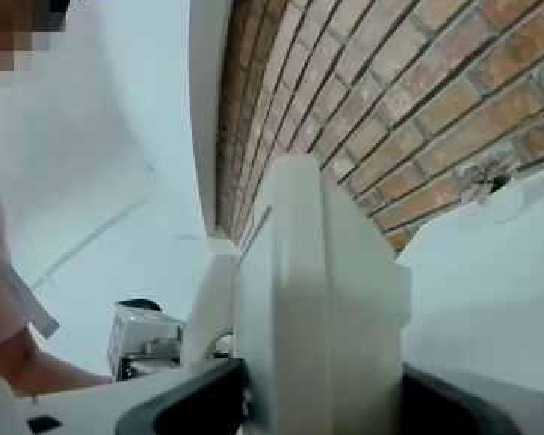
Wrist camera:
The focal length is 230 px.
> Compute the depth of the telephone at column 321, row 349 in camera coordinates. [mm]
53
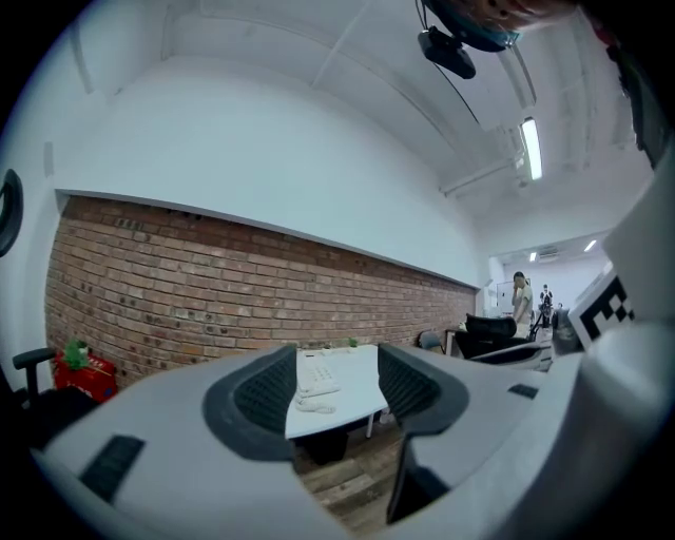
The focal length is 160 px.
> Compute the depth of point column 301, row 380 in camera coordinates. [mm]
467
